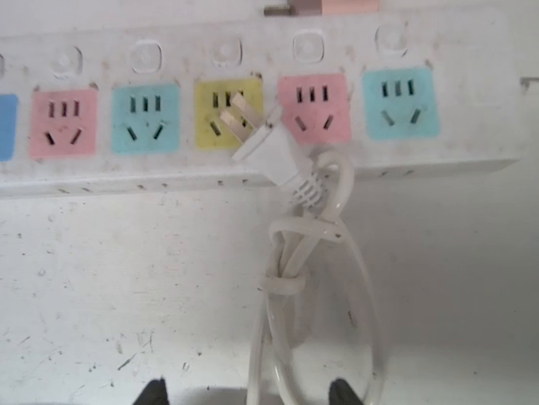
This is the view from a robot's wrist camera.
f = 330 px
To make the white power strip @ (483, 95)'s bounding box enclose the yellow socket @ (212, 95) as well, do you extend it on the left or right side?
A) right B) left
B)
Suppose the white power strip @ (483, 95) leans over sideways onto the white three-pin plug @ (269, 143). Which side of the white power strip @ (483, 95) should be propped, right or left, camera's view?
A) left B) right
A)
